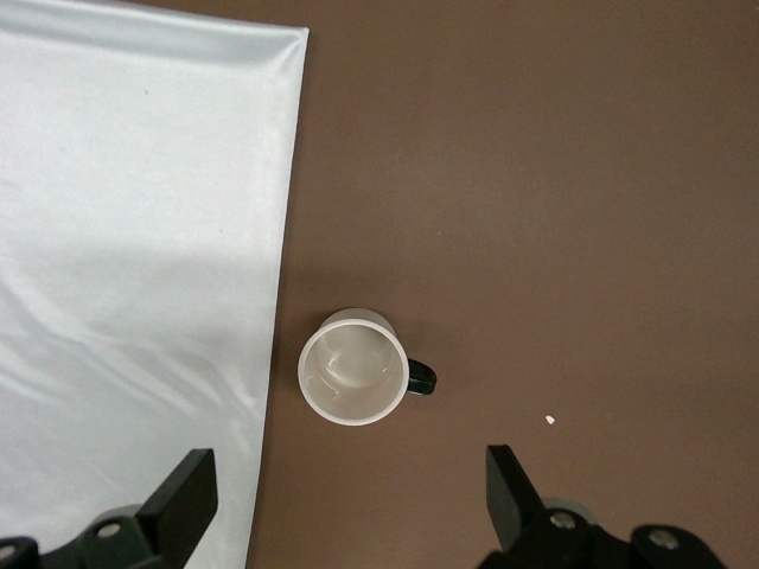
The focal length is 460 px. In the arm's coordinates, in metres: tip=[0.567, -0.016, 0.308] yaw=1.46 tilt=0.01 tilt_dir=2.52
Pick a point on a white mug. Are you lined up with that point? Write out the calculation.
White mug: at (357, 373)
Going straight down, the gripper lands at: (365, 327)
Gap right in the picture: about -0.012 m
Gap up in the picture: about -0.066 m
Picture right, in the arm's axes = (cos(yaw), sin(yaw)) = (cos(1.46), sin(1.46)) = (0.111, 0.994)
Picture up, in the arm's axes = (-sin(yaw), cos(yaw)) = (-0.994, 0.111)
Move = gap right * picture right + gap up * picture up = -0.012 * (0.111, 0.994) + (-0.066) * (-0.994, 0.111) = (0.064, -0.019) m
Target = tip + move = (0.567, -0.016) + (0.064, -0.019) = (0.631, -0.035) m
Length of the move = sqrt(0.064^2 + (-0.019)^2) = 0.067 m
Lined up (within 0.02 m)? 0.067 >= 0.02, so no
